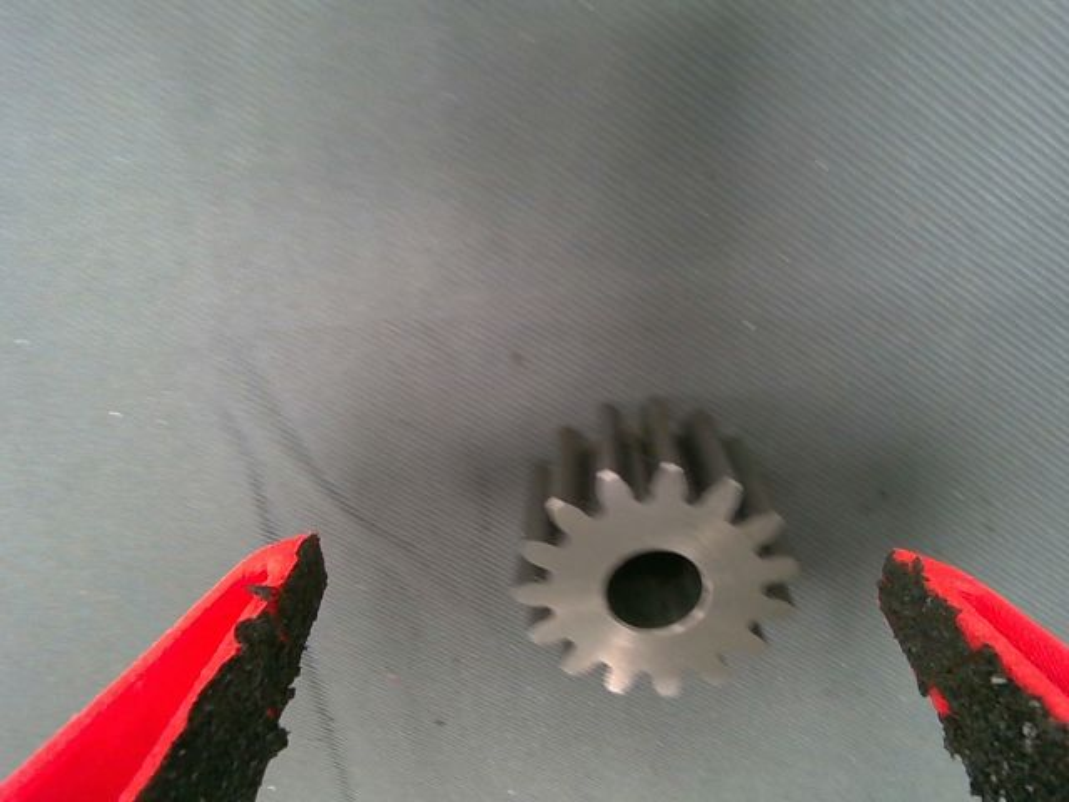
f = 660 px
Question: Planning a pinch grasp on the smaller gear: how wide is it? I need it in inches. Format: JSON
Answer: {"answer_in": 1.6}

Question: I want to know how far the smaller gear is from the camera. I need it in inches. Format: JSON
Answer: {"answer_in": 4.2}

